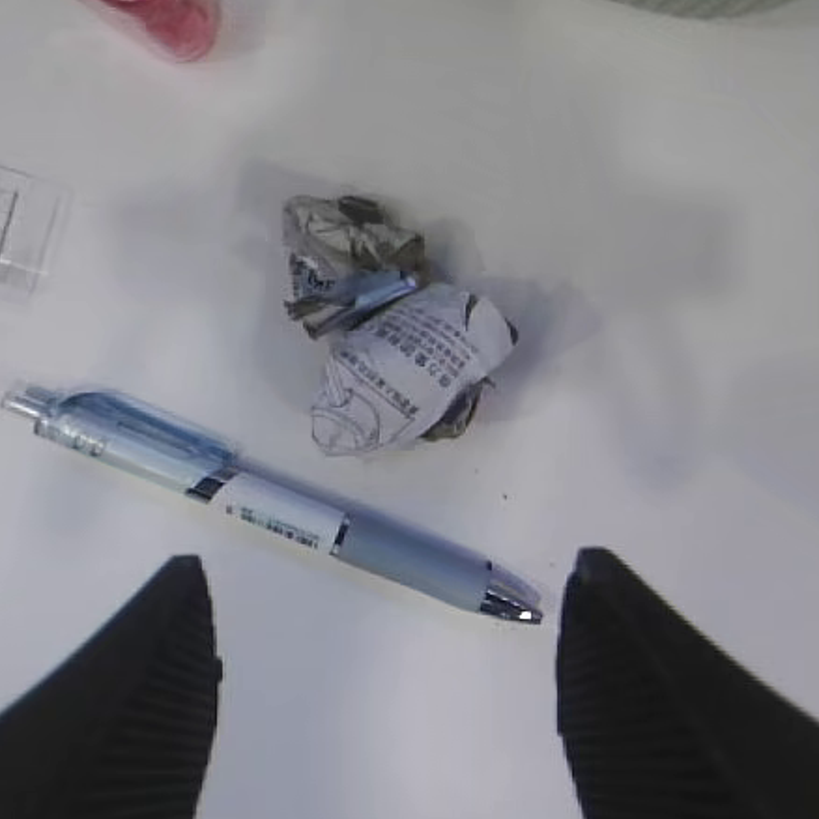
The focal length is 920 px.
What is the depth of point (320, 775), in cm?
24.2
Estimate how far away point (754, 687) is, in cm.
8.5
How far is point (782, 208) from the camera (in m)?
0.23
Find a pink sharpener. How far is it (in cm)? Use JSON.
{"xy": [171, 8], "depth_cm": 21.6}
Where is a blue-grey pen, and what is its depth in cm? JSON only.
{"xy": [113, 429], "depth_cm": 23.7}
